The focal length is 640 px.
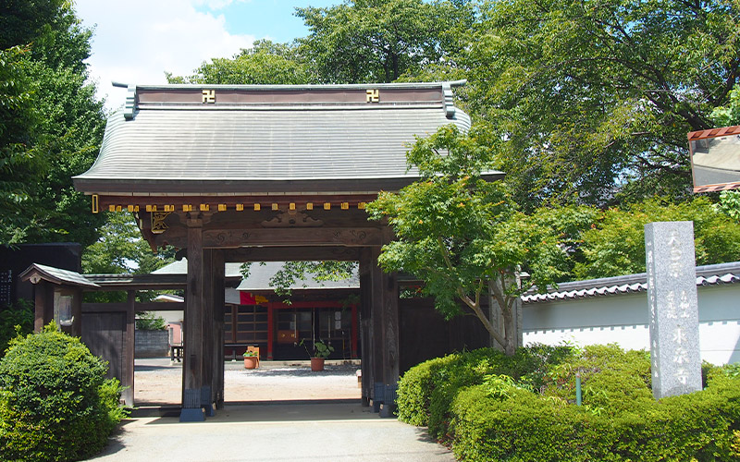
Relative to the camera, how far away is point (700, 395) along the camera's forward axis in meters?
6.94

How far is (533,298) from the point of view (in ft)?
36.6

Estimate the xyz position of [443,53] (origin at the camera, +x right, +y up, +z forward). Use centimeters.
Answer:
(349, 845, 3028)

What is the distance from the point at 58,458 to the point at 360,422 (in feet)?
15.4

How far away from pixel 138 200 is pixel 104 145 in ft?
9.41

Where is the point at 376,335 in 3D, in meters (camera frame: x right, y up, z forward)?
(0.13, -1.91, 11.62)

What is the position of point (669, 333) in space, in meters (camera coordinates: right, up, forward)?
(3.40, -1.16, 7.25)

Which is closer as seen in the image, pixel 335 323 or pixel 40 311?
pixel 40 311

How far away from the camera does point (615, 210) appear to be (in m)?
13.3

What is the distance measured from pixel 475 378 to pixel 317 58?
24.6 meters

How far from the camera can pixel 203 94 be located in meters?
13.3

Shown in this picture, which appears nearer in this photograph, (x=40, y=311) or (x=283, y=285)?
(x=40, y=311)

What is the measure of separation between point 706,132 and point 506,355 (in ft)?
13.0

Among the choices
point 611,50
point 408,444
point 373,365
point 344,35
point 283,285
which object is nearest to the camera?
point 408,444

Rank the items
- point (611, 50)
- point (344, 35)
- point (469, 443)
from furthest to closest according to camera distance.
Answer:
1. point (344, 35)
2. point (611, 50)
3. point (469, 443)

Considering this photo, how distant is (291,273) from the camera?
74.7ft

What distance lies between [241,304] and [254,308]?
1221 millimetres

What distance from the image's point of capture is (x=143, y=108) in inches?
514

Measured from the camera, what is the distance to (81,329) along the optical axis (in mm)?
12016

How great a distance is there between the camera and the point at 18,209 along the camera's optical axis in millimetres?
13570

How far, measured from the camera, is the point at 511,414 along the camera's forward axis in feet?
22.4

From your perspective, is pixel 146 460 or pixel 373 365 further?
pixel 373 365

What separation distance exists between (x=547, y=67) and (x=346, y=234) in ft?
28.7
